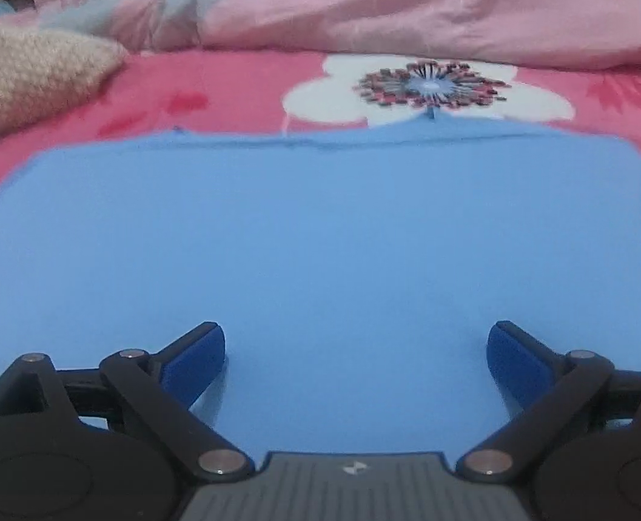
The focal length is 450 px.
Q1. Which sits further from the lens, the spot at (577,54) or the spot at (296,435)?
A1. the spot at (577,54)

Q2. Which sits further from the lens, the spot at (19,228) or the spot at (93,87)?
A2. the spot at (93,87)

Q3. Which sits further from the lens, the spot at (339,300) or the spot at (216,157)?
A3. the spot at (216,157)

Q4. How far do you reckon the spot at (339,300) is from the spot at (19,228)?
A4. 22.1cm

